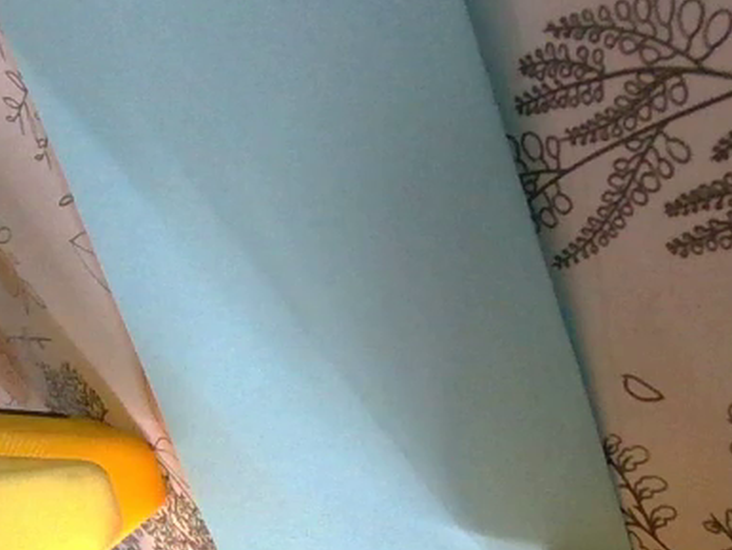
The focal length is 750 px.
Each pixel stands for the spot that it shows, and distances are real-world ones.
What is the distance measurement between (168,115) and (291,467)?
0.058 metres

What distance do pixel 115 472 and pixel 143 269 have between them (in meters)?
0.052

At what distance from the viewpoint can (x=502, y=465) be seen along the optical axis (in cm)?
8.6

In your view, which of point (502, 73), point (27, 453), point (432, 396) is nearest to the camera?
point (502, 73)

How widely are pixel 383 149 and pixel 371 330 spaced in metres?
0.024

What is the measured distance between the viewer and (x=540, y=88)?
0.066 meters

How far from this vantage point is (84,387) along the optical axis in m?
0.182

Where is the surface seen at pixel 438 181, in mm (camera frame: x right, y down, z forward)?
(8, -10, 78)

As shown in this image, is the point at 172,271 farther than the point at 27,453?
No

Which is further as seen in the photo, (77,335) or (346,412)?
(77,335)

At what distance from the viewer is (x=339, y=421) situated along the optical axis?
0.108m

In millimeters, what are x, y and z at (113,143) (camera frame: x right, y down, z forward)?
(-41, -21, 128)

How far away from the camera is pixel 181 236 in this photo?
122 mm

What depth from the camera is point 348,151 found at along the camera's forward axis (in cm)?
8.7

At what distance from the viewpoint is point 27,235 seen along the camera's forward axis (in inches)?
6.72

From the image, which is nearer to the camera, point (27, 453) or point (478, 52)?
point (478, 52)

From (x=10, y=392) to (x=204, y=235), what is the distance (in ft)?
0.471

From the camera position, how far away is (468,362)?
8.5 centimetres

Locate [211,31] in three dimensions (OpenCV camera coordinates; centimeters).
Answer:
(-1.9, -3.0, 9.8)

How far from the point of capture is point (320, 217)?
3.73 inches

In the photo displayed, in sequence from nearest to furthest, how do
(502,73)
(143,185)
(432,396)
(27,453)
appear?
(502,73) → (432,396) → (143,185) → (27,453)
